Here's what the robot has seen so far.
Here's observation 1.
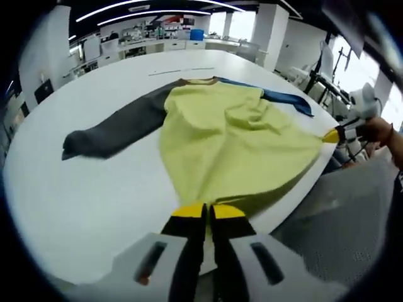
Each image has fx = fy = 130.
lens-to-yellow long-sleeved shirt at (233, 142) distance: 22.6 cm
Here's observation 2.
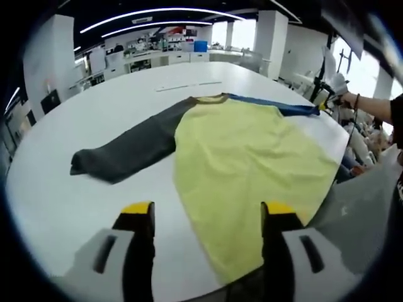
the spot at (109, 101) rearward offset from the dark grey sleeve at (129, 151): 19.3 cm
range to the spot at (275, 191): 19.3 cm
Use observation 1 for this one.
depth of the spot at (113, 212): 13.4 cm
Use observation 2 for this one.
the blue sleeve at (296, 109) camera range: 40.5 cm
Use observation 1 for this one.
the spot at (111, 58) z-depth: 135.8 cm
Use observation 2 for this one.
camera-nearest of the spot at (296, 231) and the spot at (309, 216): the spot at (296, 231)
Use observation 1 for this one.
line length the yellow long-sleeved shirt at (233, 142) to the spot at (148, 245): 20.0 cm
